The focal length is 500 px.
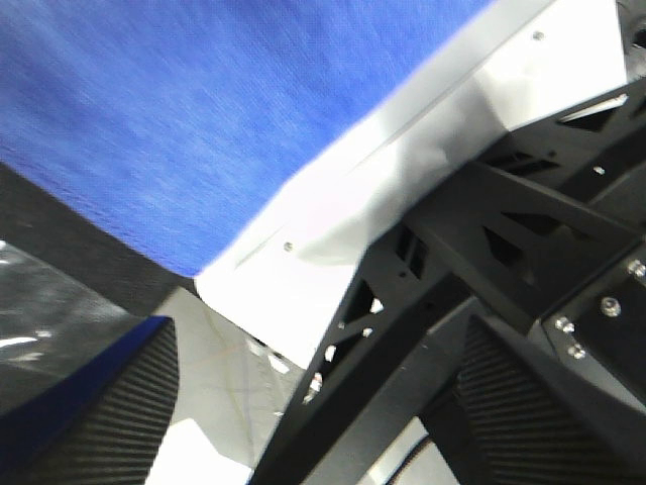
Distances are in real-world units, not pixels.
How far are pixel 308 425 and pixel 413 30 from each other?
0.270 meters

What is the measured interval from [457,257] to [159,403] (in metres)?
0.296

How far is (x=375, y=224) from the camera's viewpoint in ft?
1.588

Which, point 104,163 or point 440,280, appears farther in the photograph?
point 440,280

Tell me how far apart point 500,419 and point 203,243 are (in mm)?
127

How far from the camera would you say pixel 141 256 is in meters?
0.196

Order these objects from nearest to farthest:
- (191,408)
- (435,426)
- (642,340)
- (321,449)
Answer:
1. (642,340)
2. (321,449)
3. (435,426)
4. (191,408)

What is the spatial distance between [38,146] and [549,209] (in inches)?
11.96

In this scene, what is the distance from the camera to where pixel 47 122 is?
15.2 centimetres

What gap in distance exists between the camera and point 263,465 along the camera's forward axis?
13.42 inches

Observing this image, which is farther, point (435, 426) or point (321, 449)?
point (435, 426)

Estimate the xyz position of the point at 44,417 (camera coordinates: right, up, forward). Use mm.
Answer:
(-41, -29, 74)

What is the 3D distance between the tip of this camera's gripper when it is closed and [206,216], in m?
0.086

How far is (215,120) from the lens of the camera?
0.170 m

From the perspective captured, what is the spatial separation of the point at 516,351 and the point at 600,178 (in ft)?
0.989

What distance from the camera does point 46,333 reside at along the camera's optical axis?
0.199 m

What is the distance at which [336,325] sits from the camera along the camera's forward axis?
0.411 meters

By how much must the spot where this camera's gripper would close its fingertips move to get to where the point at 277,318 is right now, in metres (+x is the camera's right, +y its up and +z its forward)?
(-0.047, -0.073, 0.411)

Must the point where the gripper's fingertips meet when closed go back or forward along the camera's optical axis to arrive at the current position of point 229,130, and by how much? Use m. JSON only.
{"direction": "forward", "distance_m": 0.052}

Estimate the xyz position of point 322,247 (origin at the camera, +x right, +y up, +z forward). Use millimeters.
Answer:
(1, -26, 479)

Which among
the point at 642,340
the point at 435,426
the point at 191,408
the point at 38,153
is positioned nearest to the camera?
the point at 38,153

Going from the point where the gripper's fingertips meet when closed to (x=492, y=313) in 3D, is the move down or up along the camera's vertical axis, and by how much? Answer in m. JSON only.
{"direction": "down", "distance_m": 0.032}

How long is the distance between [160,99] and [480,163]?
1.174ft

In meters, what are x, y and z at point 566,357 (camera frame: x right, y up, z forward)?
(0.150, -0.084, 0.308)

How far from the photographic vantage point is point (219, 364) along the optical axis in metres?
0.988

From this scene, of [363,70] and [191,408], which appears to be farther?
[191,408]

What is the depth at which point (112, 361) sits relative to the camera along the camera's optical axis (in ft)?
0.303
